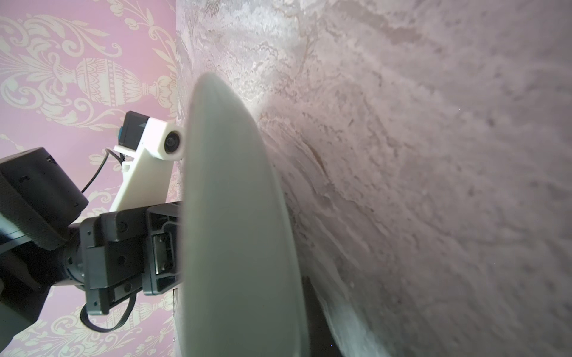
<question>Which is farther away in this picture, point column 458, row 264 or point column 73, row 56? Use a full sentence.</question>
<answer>In this photo, of point column 458, row 264 and point column 73, row 56, the more distant one is point column 73, row 56.</answer>
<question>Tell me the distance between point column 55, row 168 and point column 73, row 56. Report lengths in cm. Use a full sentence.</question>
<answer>Point column 55, row 168 and point column 73, row 56 sit about 32.0 cm from each other.</answer>
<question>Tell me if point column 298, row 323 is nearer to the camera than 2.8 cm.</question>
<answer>nope</answer>
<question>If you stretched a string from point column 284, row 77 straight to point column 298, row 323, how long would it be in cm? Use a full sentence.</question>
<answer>The straight-line distance between point column 284, row 77 and point column 298, row 323 is 11.7 cm.</answer>
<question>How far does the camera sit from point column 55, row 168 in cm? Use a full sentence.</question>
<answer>From the viewpoint of this photo, point column 55, row 168 is 17.7 cm away.</answer>
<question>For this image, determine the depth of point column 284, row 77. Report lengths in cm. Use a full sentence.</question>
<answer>The camera's distance to point column 284, row 77 comes out to 12.3 cm.</answer>
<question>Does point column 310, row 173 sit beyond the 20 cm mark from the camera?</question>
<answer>nope</answer>
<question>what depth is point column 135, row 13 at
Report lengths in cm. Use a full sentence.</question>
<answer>Point column 135, row 13 is at a depth of 39.1 cm.</answer>
